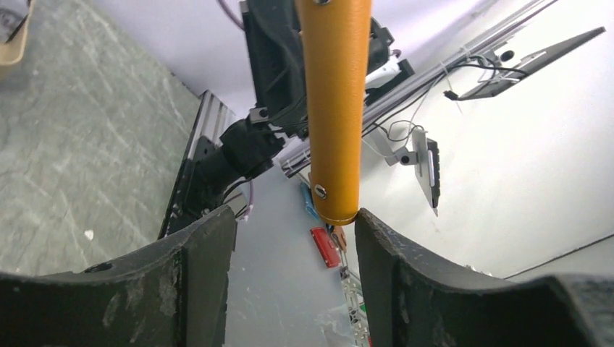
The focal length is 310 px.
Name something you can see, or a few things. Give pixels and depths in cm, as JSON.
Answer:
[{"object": "holder", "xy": [335, 108], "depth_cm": 10.8}]

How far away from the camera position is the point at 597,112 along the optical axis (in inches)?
48.40

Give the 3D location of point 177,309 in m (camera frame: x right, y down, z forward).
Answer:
(-0.034, 0.036, 0.083)

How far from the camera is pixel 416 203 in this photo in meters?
1.442

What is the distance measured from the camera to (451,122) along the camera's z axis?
1.142 metres

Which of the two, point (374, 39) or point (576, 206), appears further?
point (576, 206)

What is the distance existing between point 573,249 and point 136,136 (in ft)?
8.588

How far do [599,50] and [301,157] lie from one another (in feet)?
3.547

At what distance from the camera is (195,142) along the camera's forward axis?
0.582 m

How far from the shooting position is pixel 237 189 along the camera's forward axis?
0.598 metres

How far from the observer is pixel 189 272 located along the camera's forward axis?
9.1cm

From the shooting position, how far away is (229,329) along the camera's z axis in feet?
1.347

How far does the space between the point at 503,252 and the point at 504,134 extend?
1.028 meters

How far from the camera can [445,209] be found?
59.31 inches

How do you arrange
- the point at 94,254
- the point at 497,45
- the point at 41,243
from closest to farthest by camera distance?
the point at 41,243
the point at 94,254
the point at 497,45

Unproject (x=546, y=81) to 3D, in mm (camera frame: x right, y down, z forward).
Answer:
(847, -332, 1089)

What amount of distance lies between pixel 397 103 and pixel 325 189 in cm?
73.8

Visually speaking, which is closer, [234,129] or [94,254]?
[94,254]
